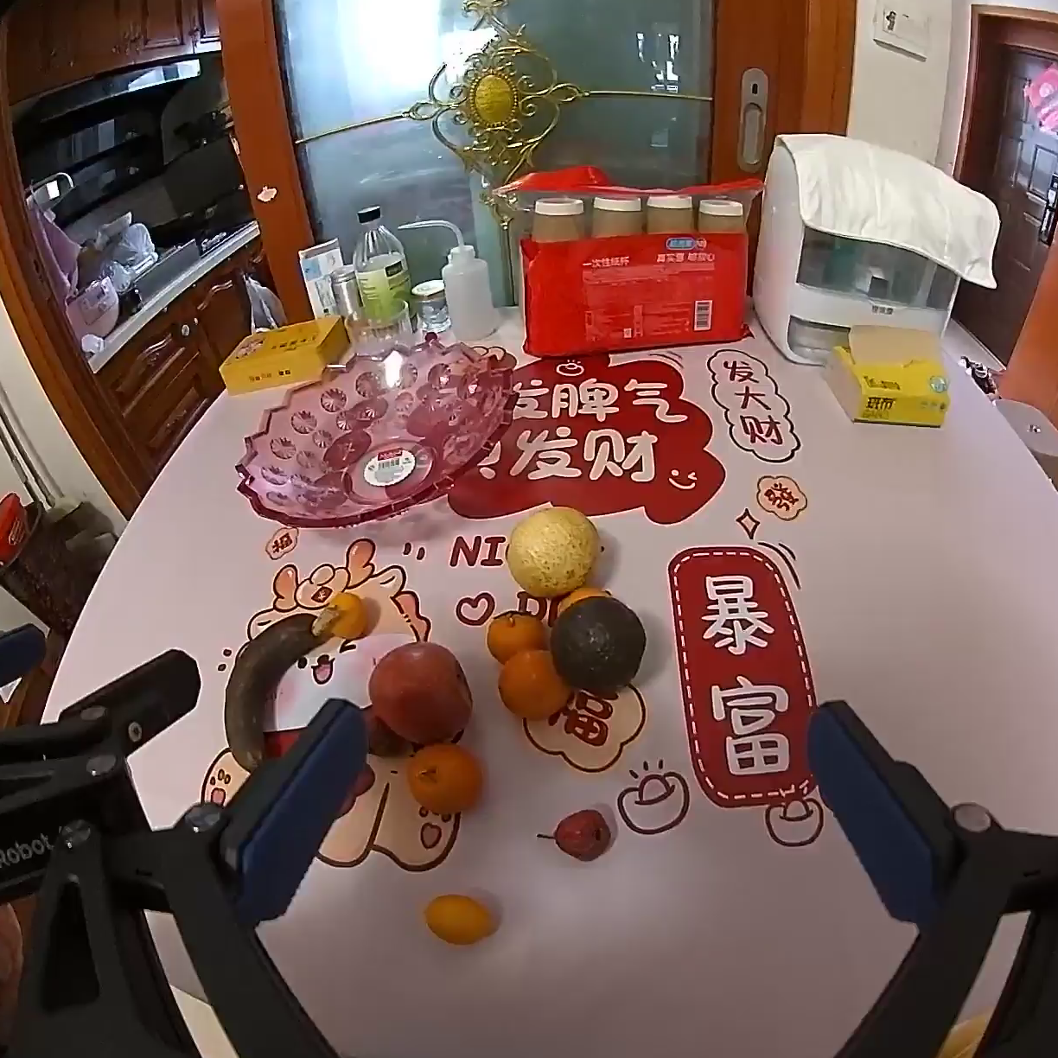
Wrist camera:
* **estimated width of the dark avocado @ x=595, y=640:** 5.6 cm
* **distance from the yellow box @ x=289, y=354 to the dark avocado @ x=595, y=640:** 59.9 cm
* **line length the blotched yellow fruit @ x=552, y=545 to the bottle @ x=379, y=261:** 52.3 cm
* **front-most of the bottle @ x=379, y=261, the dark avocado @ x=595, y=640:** The dark avocado
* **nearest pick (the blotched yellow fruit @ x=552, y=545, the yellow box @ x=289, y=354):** The blotched yellow fruit
